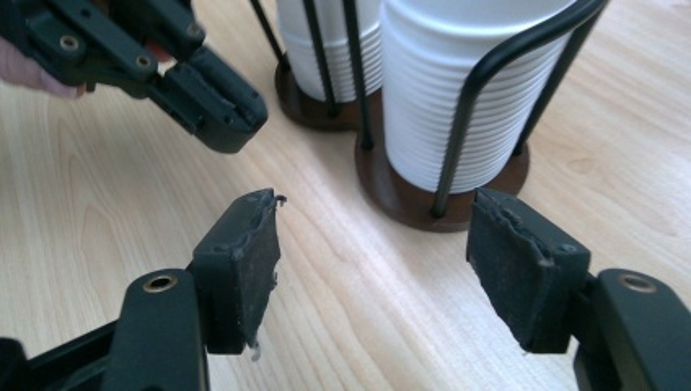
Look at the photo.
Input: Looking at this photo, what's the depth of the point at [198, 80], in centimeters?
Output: 14 cm from the camera.
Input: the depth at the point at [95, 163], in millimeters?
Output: The camera is 278 mm from the point at [95, 163].
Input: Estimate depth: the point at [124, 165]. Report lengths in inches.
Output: 11 in.
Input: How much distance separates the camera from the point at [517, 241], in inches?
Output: About 3 in.
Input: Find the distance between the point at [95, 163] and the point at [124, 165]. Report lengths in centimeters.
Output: They're about 3 cm apart.
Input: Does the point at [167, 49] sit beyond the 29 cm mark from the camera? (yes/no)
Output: no
